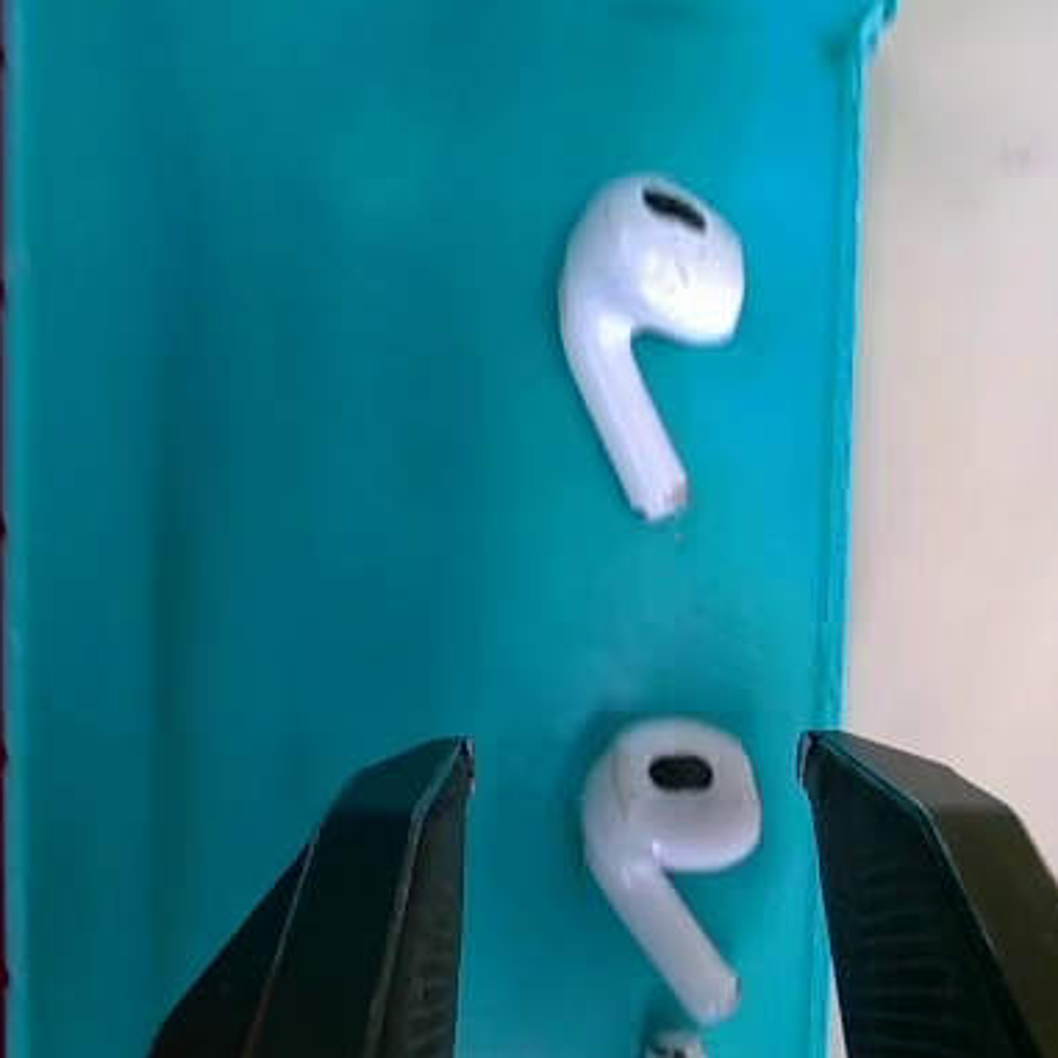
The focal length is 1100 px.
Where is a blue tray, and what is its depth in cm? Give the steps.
Location: (323, 529)
Edge pixels: (6, 665), (840, 665)
Span in the image = 840 - 6 = 834 px
True span ≈ 8.7 cm
Depth = focal length × true span / span in the image = 1100 × 8.7 / 834 = 11.5 cm
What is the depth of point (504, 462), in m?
0.125
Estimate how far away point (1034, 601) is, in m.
0.140
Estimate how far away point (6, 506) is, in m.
0.091
